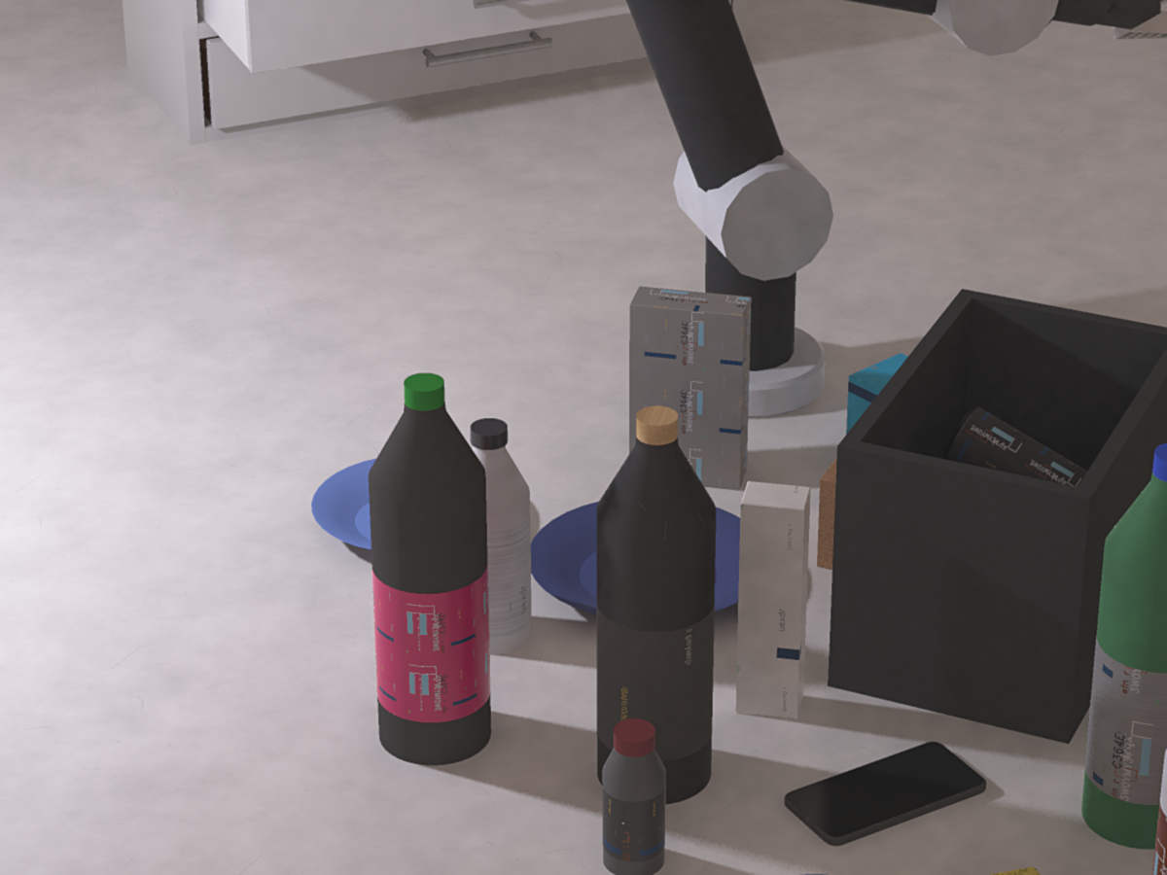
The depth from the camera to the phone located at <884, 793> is 2.39 meters.
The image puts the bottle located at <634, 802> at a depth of 2.28 meters.
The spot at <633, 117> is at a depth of 3.55 meters.
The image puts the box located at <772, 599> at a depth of 2.44 meters.
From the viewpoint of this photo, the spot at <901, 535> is 2.44 meters away.
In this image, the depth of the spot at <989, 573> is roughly 2.42 meters.
